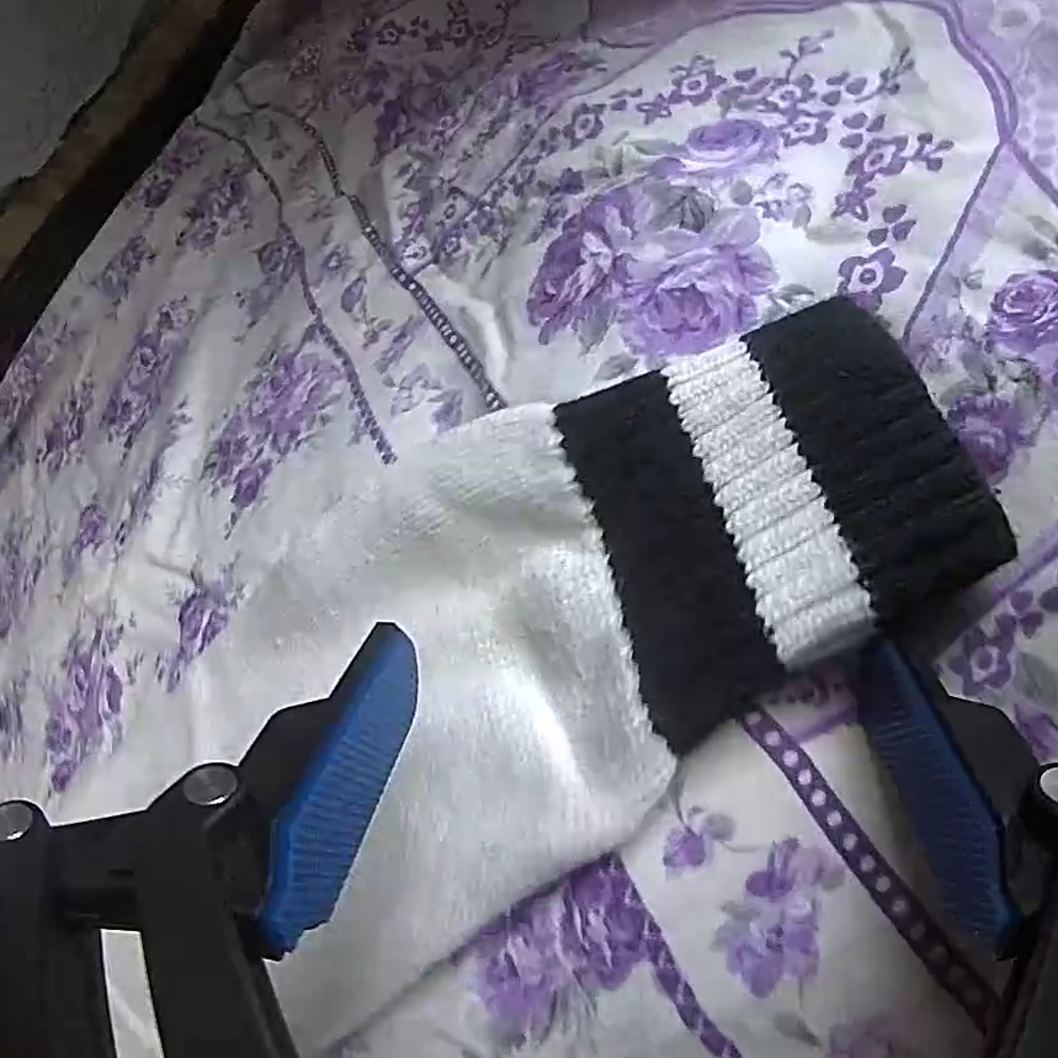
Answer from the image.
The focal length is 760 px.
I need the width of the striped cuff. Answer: Approx. 5.8 cm
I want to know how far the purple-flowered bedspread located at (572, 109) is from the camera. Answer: Approx. 22.0 cm
